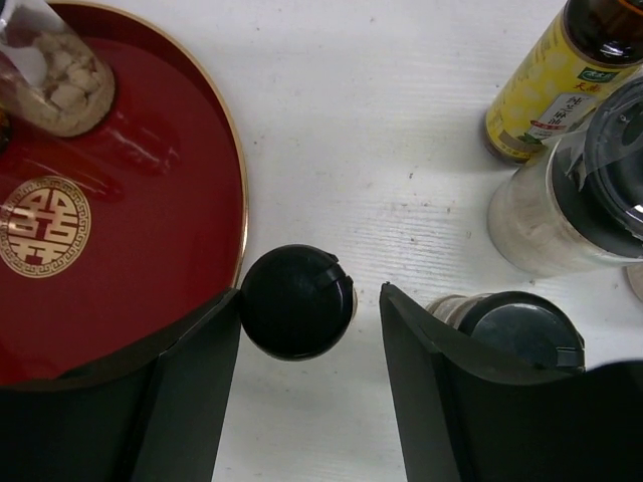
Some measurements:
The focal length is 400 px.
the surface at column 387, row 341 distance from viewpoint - 5.4 inches
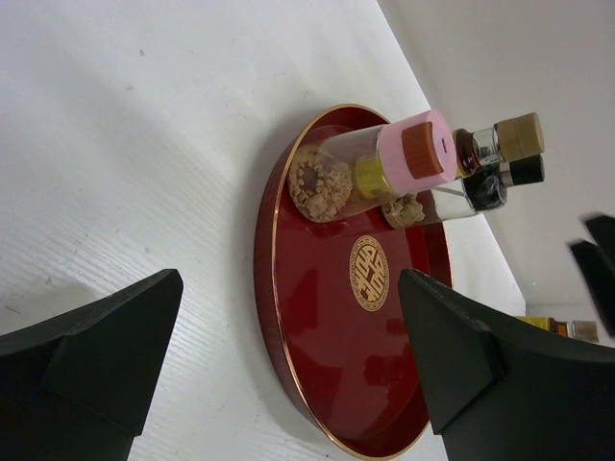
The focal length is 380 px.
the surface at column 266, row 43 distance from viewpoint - 11.3 inches
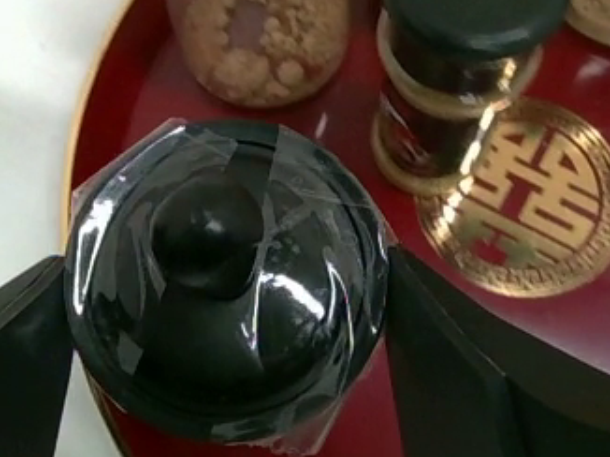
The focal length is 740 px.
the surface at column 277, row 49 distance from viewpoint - 9.1 inches
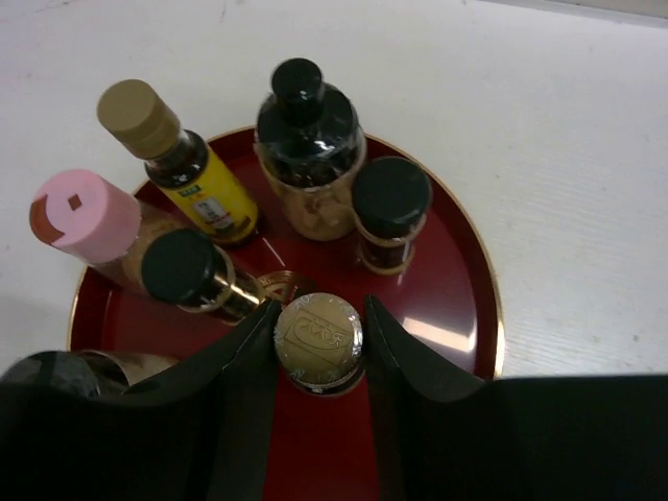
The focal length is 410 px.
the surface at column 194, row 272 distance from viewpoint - 8.1 inches
